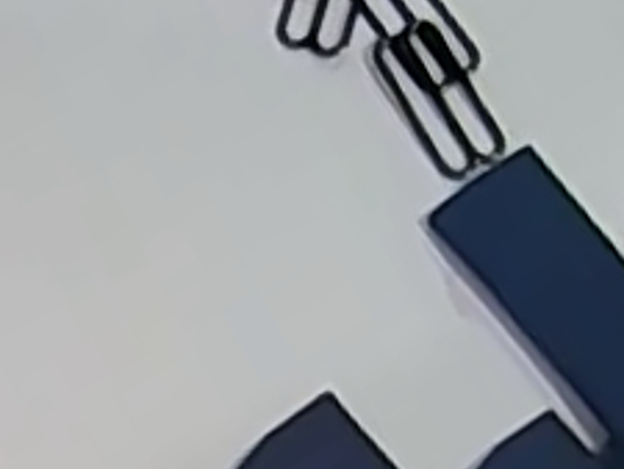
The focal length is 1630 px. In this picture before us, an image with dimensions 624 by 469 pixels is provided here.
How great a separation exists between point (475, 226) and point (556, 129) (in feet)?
0.087

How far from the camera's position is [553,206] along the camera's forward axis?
325mm

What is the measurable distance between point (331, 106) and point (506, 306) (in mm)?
53

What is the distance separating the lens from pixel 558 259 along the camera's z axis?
0.321 metres

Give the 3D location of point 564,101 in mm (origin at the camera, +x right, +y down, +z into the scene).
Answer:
(51, -27, 330)

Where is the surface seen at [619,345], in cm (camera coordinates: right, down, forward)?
(5.9, 2.1, 31.6)

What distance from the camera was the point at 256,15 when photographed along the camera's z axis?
0.331 metres

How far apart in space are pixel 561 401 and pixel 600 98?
6.2cm

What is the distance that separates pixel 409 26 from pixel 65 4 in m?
0.070

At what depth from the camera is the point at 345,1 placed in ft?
1.091

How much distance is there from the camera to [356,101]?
0.328 metres

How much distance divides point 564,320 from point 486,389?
0.020m

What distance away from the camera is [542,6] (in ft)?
1.099

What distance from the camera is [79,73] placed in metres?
0.323

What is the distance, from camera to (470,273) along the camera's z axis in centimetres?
32.0

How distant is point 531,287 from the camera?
12.57 inches

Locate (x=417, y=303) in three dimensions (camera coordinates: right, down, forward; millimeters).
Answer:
(20, 13, 317)
